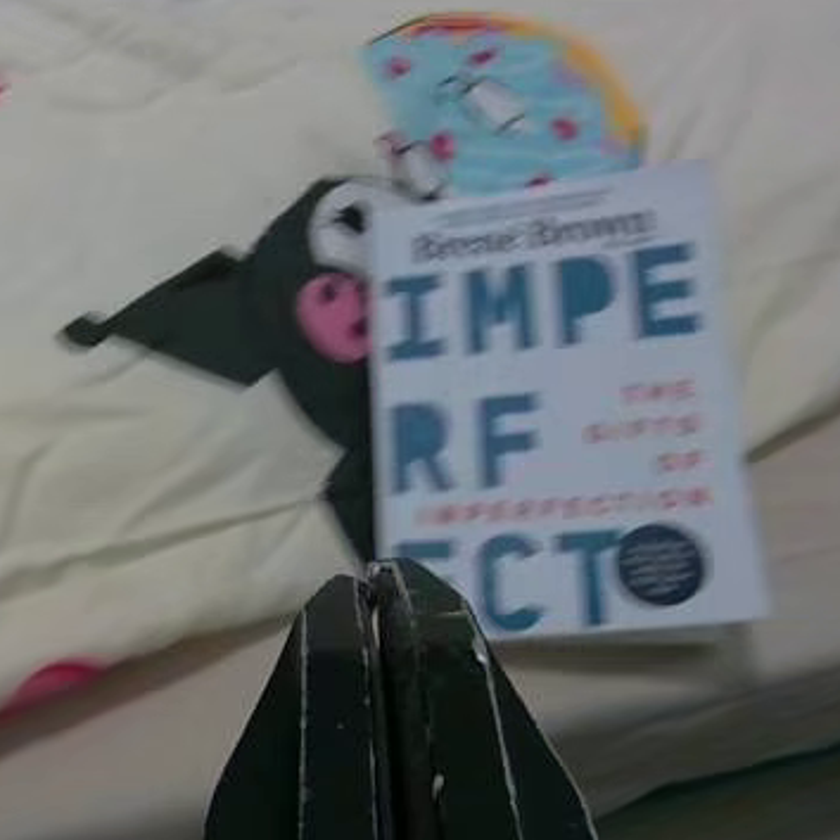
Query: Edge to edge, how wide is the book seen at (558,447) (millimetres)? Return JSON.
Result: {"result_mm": 143}
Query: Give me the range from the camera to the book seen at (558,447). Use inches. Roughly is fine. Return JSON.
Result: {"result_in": 16}
